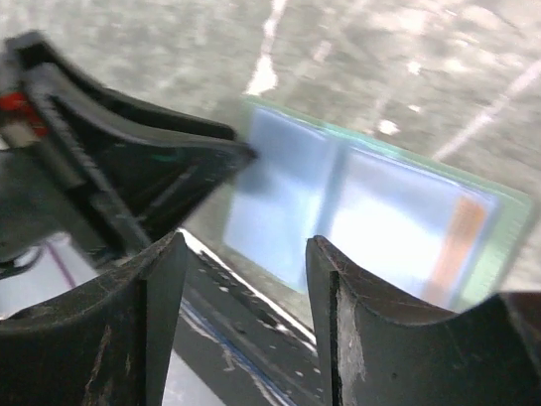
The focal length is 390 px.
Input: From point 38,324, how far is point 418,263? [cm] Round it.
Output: approximately 17 cm
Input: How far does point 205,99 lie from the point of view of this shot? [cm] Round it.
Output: approximately 26 cm
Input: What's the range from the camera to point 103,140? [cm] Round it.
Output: approximately 16 cm
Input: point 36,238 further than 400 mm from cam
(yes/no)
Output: no
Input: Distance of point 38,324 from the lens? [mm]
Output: approximately 67 mm
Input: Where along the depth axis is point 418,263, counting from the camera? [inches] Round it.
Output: approximately 8 in
